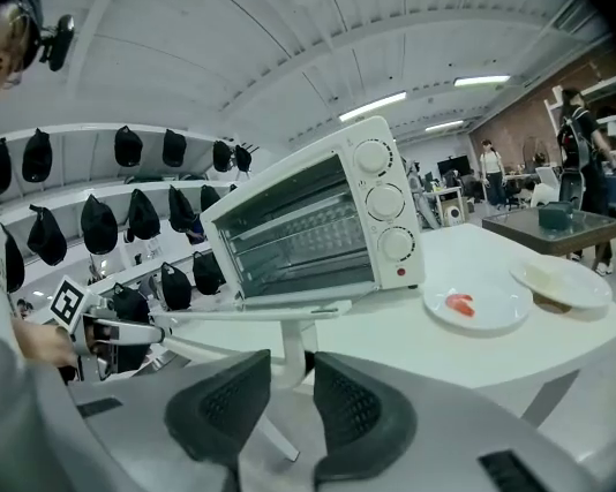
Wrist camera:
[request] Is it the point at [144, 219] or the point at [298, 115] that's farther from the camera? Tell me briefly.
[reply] Probably the point at [298, 115].
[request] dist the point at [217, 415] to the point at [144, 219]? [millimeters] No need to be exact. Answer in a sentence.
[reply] My estimate is 955mm.
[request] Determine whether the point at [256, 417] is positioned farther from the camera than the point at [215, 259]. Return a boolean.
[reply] False
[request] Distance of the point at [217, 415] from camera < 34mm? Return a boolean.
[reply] False
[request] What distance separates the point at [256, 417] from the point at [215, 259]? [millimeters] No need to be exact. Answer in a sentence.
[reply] The distance is about 1031mm.
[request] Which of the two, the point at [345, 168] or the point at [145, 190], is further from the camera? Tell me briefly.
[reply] Looks like the point at [145, 190].
